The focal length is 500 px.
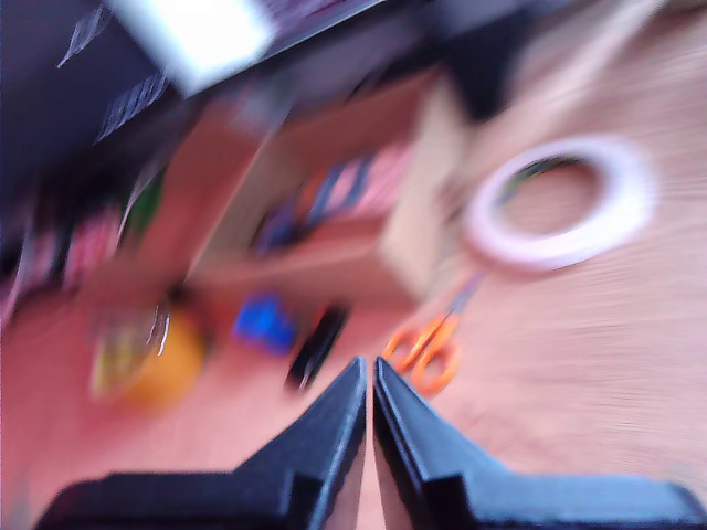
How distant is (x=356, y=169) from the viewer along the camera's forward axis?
0.53 meters

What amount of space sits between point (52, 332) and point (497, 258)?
0.62m

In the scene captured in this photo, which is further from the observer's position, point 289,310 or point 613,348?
point 289,310

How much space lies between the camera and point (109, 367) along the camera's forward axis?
0.45 meters

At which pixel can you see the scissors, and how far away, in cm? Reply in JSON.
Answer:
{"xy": [425, 349], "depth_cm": 33.3}

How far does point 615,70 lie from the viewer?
1.372 ft

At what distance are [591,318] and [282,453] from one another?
25.1 centimetres

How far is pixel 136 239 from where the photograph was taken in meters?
0.70

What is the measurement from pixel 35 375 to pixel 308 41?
516mm

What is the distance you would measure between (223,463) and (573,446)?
0.24m

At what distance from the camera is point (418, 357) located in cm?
33.4

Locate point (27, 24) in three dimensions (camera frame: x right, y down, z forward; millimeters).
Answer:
(-378, -274, 569)

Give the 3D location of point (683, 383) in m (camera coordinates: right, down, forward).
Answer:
(0.155, 0.057, 0.243)

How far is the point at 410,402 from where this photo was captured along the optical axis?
4.05 inches

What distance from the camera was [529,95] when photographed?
457 millimetres

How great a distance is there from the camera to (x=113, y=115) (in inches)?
25.68

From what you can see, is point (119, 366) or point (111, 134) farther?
point (111, 134)

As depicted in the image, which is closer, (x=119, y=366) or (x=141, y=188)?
(x=119, y=366)
